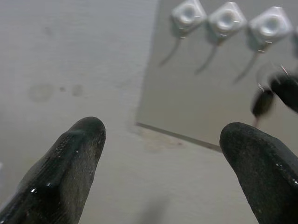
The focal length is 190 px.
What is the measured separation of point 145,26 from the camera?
0.335 meters

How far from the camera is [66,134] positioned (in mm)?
74

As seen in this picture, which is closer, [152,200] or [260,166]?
[260,166]

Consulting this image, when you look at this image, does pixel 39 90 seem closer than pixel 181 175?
No

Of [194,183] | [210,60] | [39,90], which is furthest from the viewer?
[39,90]

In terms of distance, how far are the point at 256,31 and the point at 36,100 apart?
1.539 ft

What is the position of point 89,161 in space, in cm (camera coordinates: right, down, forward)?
(-2.6, 2.0, 8.1)

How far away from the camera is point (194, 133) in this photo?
34.5 centimetres

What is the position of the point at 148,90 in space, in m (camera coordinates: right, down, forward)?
(-0.003, -0.042, 0.357)

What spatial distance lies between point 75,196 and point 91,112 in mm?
356

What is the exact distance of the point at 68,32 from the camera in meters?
0.386

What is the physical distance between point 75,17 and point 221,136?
38.9cm

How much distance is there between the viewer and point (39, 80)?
43.4cm

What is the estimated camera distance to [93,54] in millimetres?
379

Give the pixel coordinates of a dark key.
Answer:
(263, 102)

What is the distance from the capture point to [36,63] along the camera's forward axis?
1.401ft

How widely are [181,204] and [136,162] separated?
0.124 m

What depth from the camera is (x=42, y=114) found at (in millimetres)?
452
